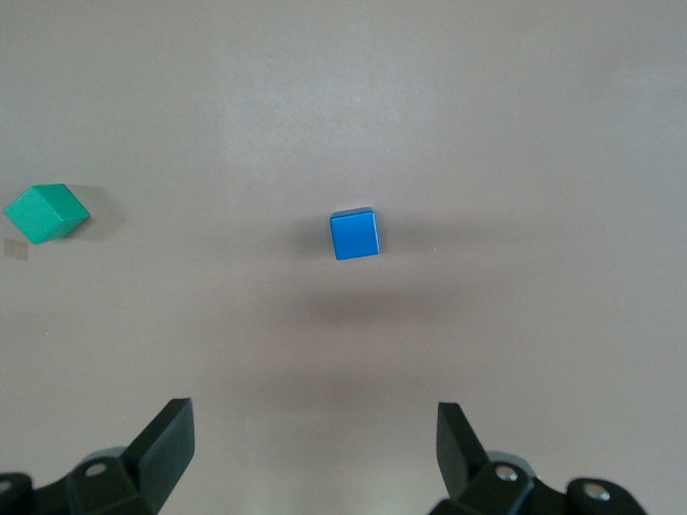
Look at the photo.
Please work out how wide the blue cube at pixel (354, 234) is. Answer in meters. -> 0.052
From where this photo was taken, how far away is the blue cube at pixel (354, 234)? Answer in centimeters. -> 46.1
